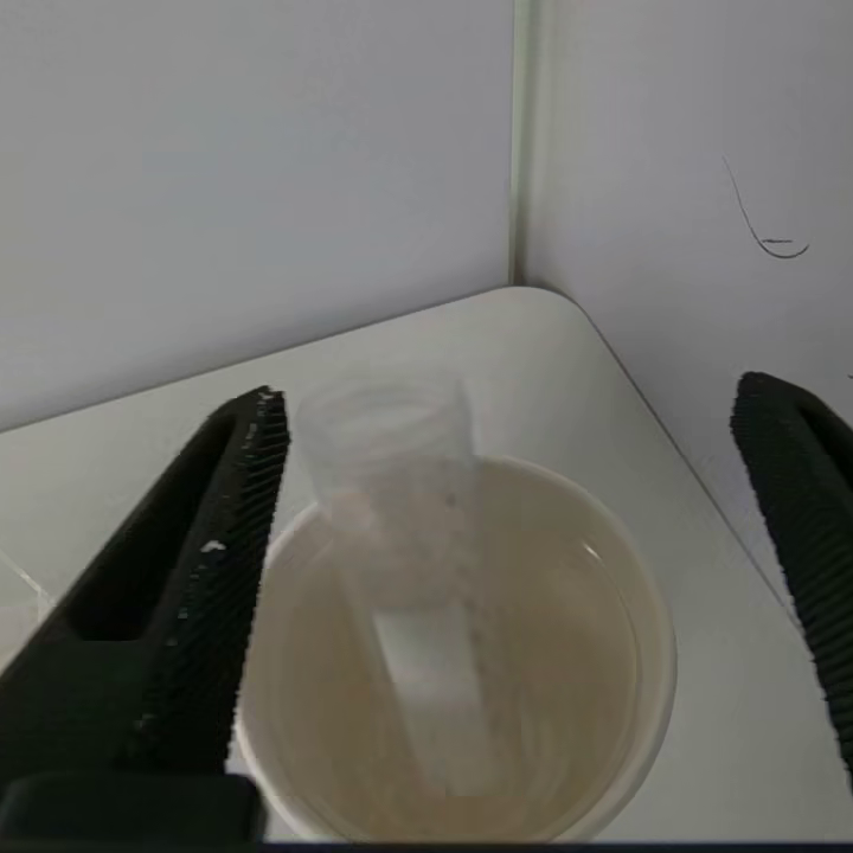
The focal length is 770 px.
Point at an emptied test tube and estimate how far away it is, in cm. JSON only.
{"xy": [384, 424], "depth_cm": 27.2}
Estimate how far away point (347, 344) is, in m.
0.30
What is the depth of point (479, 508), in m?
0.15
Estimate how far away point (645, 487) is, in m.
0.26
